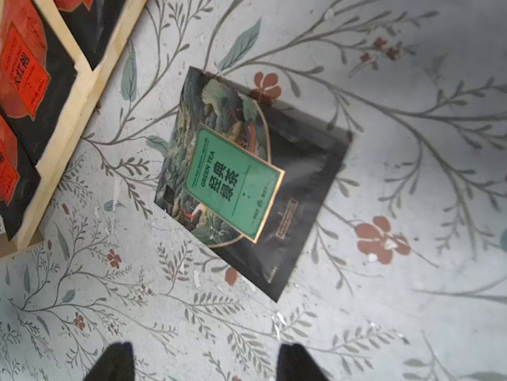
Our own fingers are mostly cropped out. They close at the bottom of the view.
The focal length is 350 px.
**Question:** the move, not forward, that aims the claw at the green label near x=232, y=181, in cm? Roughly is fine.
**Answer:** Right: 1 cm, then up: 0 cm

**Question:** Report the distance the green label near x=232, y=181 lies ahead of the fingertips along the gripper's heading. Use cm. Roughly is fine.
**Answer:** About 9 cm

